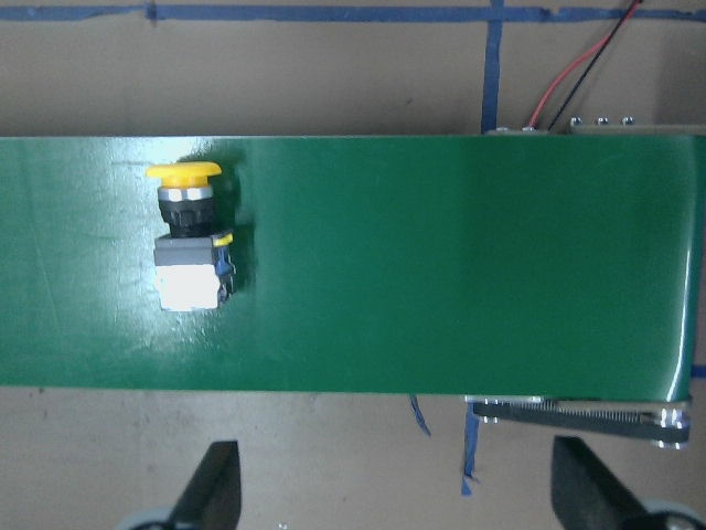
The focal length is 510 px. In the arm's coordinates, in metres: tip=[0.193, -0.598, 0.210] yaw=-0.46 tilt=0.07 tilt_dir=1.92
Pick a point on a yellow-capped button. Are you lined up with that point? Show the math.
Yellow-capped button: at (182, 173)
Going straight down, the gripper lands at: (388, 346)
Offset right in the image ≈ -0.109 m
Offset up in the image ≈ 0.101 m
Image right, in the arm's axes = (cos(yaw), sin(yaw)) = (cos(-0.46), sin(-0.46)) = (0.896, -0.444)
Image up, in the arm's axes = (-sin(yaw), cos(yaw)) = (0.444, 0.896)
Move = offset right × image right + offset up × image up = -0.109 × (0.896, -0.444) + 0.101 × (0.444, 0.896) = (-0.053, 0.139) m
New position = tip + move = (0.193, -0.598) + (-0.053, 0.139) = (0.140, -0.459) m
Length of the move = √((-0.053)² + 0.139²) = 0.149 m
Lined up (within 0.02 m)? 0.149 ≥ 0.02, so no
